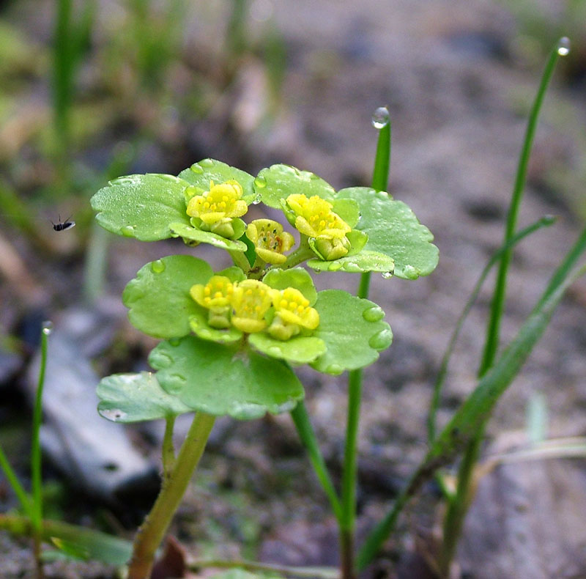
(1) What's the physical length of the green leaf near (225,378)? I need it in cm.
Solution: 1.7 cm
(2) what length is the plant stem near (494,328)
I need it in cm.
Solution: 7.8 cm
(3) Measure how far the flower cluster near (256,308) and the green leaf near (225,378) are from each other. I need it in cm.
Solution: 0.8 cm
